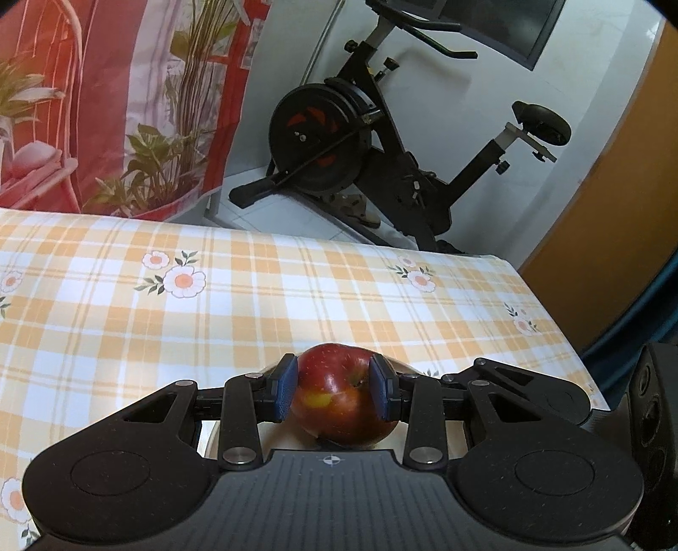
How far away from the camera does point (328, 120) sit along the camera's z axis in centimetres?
109.0

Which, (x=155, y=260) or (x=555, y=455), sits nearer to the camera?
(x=555, y=455)

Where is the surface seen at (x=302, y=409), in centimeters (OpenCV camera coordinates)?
(-1.4, 6.1, 15.1)

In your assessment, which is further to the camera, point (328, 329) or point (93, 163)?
point (93, 163)

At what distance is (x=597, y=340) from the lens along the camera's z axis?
64.8cm

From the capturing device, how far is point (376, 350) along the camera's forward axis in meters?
0.279

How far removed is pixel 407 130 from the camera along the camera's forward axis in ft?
4.037

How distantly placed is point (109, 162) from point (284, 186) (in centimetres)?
94.5

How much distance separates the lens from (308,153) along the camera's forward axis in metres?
1.211

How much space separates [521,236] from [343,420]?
4.418 ft

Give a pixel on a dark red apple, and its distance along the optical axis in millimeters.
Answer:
(339, 403), 144 millimeters

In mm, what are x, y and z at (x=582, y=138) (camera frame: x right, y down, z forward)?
(986, -586, 844)

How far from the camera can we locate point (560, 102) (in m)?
0.830

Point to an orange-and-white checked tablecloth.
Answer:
[297, 305]

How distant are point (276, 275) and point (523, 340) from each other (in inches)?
12.98

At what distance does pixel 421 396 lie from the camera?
8.8 cm

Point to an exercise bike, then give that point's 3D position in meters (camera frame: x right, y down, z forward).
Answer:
(360, 140), at (0.108, -0.543, 1.081)

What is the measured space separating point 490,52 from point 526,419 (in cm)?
139.3

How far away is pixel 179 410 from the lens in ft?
0.250

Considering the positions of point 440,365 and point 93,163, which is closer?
point 440,365
